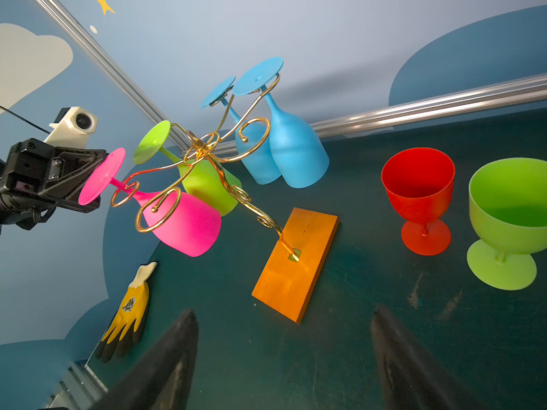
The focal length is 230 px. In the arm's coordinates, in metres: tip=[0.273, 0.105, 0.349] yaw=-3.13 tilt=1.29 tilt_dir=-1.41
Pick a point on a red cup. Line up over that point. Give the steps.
Red cup: pixel (418, 174)
Spot straight below the gripper: (397, 404)
Error right in the picture ≈ 0.127 m
Error up in the picture ≈ 0.235 m
Picture right, in the arm's axes = (cos(yaw), sin(yaw)) = (cos(-3.13), sin(-3.13)) = (-1.000, -0.012)
Picture up, in the arm's axes = (-sin(yaw), cos(yaw)) = (0.012, -1.000)
Move = error right * picture right + error up * picture up = 0.127 * (-1.000, -0.012) + 0.235 * (0.012, -1.000) = (-0.124, -0.237) m
Goal = tip + move = (0.273, 0.105) + (-0.124, -0.237) = (0.149, -0.132) m
Length of the move = sqrt((-0.124)^2 + (-0.237)^2) = 0.267 m
Lined up before moving (within 0.02 m)? 0.267 >= 0.02, so no
